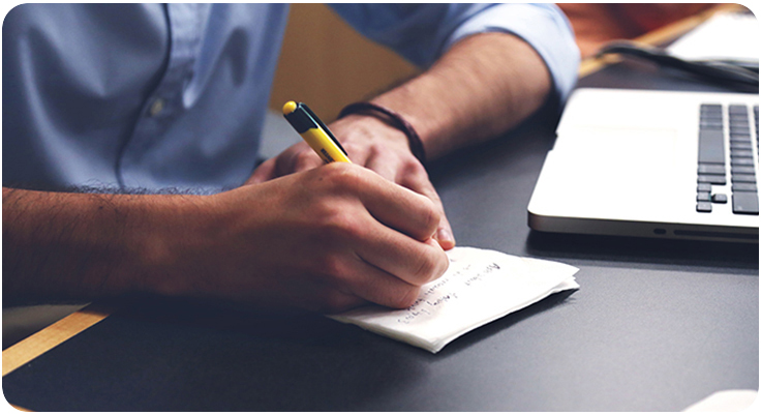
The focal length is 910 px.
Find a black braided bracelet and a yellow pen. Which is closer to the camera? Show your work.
Black braided bracelet: pixel (390, 121), depth ~ 70.2 cm
Yellow pen: pixel (314, 132), depth ~ 52.7 cm
Compare the depths: 52.7 < 70.2
Closer: yellow pen
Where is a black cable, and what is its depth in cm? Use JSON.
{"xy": [689, 66], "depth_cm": 91.0}
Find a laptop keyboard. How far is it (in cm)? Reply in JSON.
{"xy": [737, 157], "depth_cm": 64.0}
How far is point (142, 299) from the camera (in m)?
0.529
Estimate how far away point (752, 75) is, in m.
0.865
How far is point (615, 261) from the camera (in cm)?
55.8
